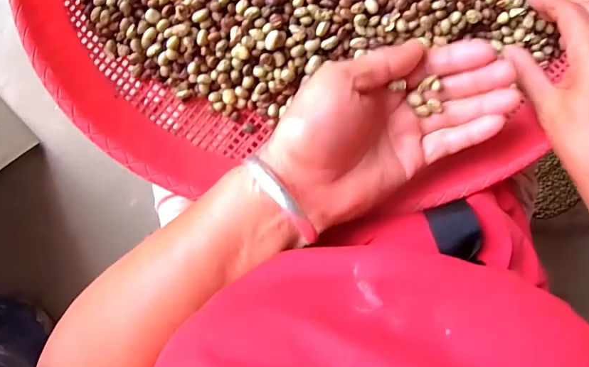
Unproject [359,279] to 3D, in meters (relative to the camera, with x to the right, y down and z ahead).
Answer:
(0.031, 0.047, 0.210)

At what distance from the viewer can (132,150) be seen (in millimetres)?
274

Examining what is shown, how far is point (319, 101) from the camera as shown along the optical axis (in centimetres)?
22.7

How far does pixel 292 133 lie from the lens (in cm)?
22.9

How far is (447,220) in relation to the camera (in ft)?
0.901

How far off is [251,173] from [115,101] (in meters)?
0.129

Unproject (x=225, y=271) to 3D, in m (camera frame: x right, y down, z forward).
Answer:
(-0.041, 0.049, 0.246)

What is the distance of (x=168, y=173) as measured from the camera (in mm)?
280

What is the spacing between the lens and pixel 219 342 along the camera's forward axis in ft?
0.596

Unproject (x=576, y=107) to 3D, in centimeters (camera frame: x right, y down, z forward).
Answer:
(16.0, -4.9, 21.4)

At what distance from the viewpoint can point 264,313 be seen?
19.5 centimetres

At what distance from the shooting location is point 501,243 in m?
0.277

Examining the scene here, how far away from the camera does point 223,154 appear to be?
1.039 feet
